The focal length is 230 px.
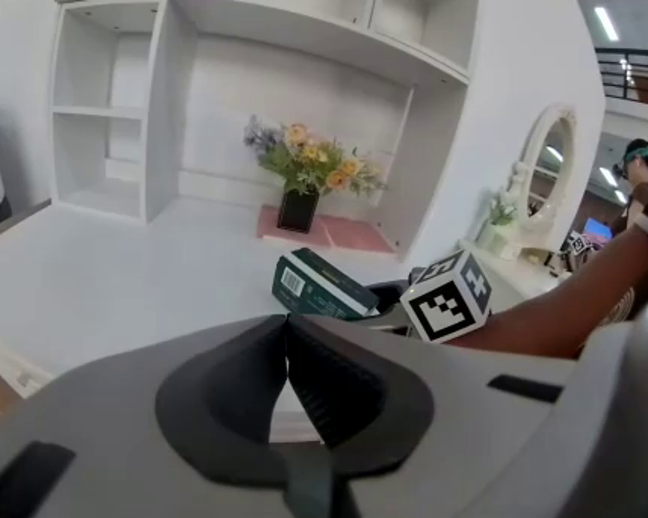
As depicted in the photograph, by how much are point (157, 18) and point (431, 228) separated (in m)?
1.13

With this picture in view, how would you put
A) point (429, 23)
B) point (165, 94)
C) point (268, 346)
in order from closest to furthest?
point (268, 346)
point (165, 94)
point (429, 23)

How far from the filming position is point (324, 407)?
9.4 cm

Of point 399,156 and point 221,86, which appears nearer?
point 221,86

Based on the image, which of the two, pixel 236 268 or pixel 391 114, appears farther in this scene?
pixel 391 114

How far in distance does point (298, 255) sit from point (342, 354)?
1.036ft

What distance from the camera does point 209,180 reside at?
624 mm

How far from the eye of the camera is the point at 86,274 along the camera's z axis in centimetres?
28.1

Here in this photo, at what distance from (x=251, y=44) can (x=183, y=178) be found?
0.47 m

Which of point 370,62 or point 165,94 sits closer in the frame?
point 165,94

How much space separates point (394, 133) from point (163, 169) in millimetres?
728

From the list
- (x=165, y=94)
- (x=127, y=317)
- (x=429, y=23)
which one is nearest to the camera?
(x=127, y=317)

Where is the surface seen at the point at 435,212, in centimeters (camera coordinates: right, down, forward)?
(47.8, -18.3, 92.7)

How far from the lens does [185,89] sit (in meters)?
0.43

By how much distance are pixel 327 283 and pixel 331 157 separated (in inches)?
9.23

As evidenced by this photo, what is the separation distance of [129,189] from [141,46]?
451 millimetres

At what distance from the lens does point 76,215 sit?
35.8cm

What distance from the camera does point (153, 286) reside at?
1.090 feet

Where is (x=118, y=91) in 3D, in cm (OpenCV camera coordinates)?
(-61.8, -48.6, 39.6)

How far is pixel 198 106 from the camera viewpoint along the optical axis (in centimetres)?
50.4

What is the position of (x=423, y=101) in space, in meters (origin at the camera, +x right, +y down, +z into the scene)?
(0.325, -0.461, 0.578)

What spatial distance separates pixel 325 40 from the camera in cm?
38.1

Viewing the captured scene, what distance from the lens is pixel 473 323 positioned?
216mm
